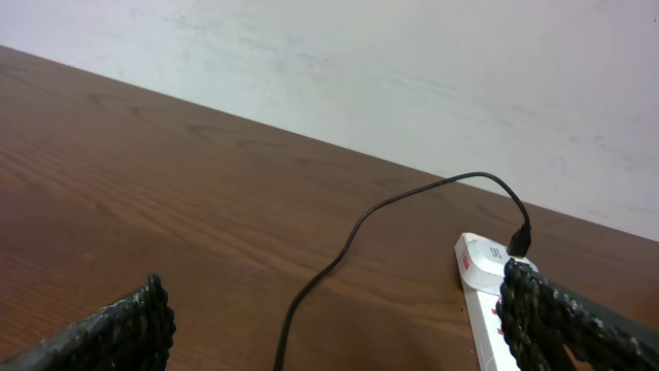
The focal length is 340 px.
The image puts point 432,72 at a depth of 539 millimeters.
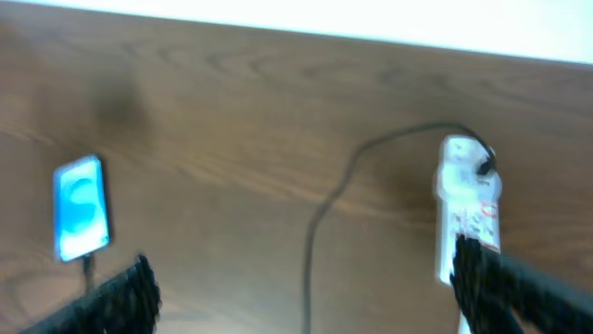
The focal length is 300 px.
The image puts point 441,127 at a depth of 480 millimeters.
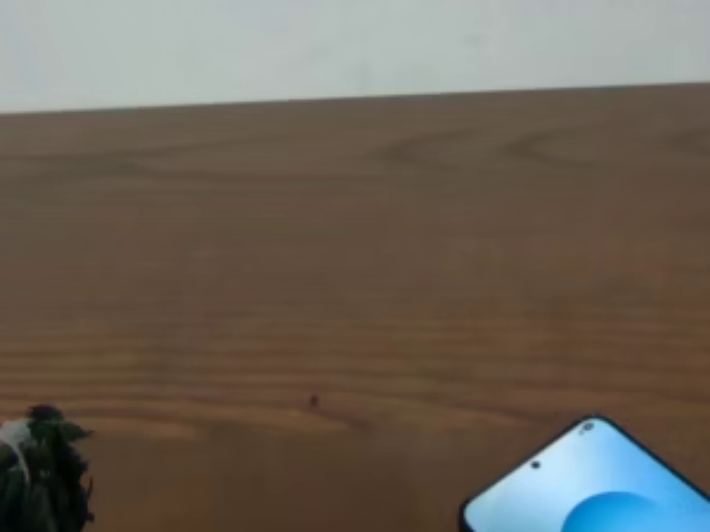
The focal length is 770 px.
The image puts point 102,431 at a depth of 344 millimeters.
